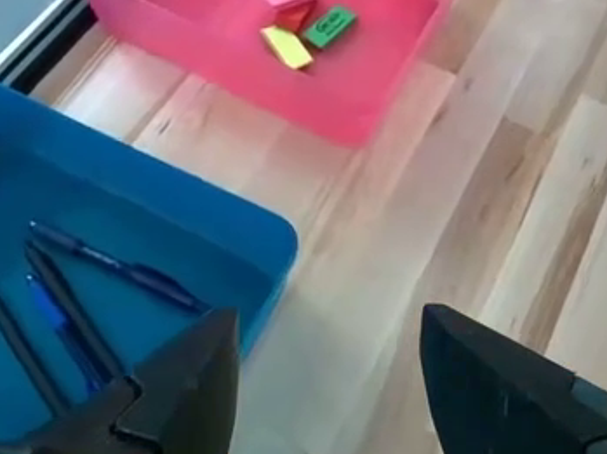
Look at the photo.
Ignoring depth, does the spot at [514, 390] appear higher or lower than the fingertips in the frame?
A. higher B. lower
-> B
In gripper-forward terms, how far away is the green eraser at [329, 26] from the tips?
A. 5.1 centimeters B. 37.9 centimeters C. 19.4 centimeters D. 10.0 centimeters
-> B
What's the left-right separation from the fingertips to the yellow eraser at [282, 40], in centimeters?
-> Left by 1.7 centimeters.
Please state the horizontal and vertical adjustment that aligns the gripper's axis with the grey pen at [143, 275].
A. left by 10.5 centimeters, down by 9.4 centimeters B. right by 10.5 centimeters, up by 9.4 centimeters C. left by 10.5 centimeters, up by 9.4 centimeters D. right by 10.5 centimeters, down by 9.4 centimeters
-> A
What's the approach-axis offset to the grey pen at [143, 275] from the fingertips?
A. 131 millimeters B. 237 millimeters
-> B
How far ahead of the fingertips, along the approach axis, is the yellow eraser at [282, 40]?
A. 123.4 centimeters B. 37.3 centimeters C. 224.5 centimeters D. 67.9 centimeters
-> B
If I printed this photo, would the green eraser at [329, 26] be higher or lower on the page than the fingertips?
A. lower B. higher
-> B
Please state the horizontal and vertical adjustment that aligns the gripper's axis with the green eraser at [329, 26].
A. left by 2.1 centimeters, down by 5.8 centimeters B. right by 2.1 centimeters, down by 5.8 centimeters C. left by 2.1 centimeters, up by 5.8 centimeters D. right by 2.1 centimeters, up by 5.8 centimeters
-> D
